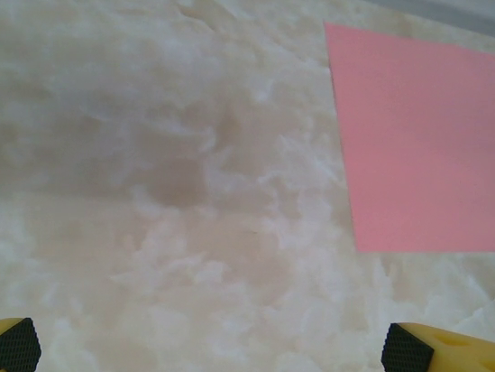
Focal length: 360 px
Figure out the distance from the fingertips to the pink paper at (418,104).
about 30.9cm

